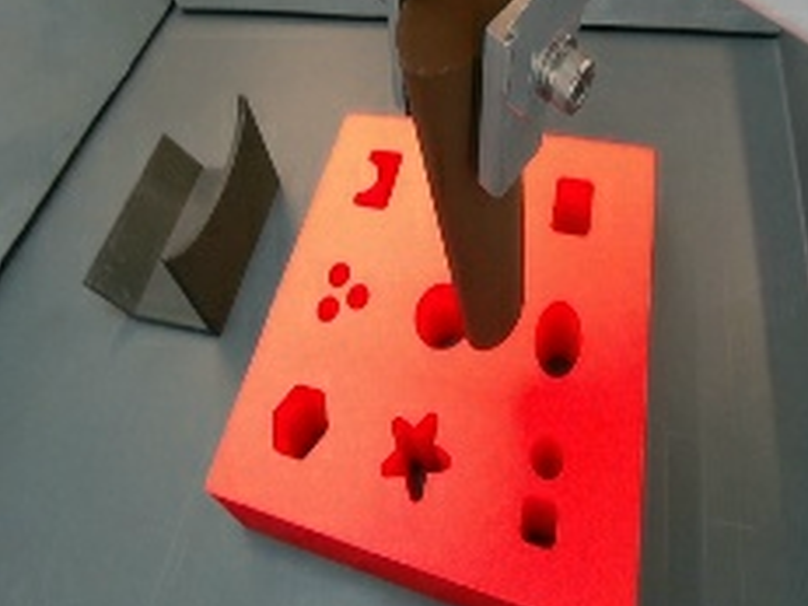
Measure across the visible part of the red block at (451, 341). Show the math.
True size: about 22.6 cm
Edge pixels: (284, 282), (643, 410)
Size in the image = sqrt((643 - 284)^2 + (410 - 282)^2) = 381 px
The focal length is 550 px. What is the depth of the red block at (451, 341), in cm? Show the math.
Depth = focal length * true size / size in the image = 550 * 22.6 / 381 = 32.6 cm
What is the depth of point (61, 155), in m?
0.526
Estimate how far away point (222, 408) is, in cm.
38.3
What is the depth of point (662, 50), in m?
0.478
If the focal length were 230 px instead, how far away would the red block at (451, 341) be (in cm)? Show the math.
Depth = focal length * true size / size in the image = 230 * 22.6 / 381 = 13.6 cm
